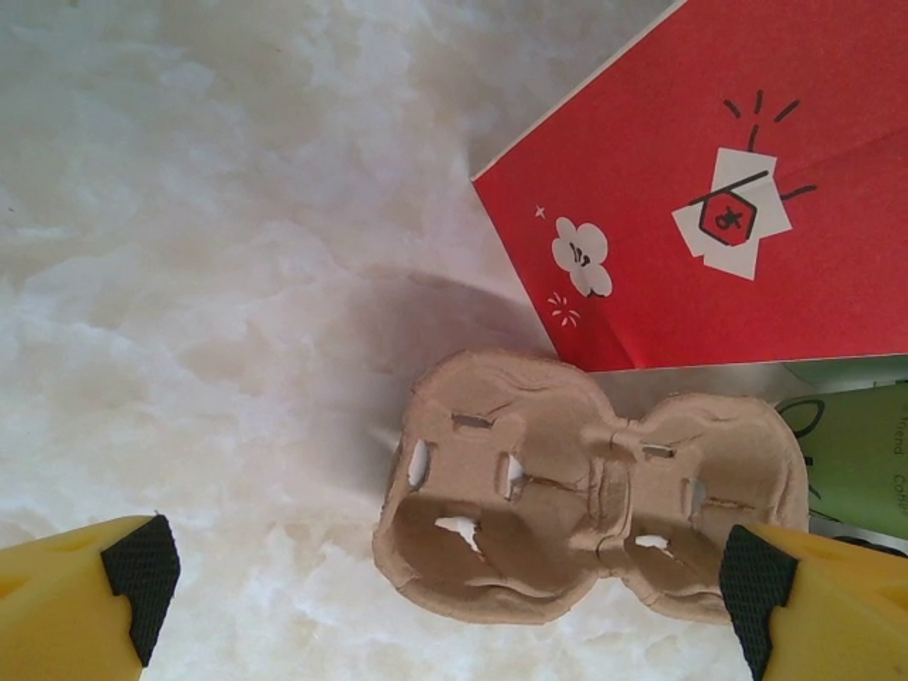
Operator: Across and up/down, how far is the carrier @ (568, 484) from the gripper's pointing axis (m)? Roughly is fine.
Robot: It's 0.05 m right and 0.09 m down in the gripper's frame.
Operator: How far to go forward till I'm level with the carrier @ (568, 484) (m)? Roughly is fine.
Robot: Roughly 0.13 m.
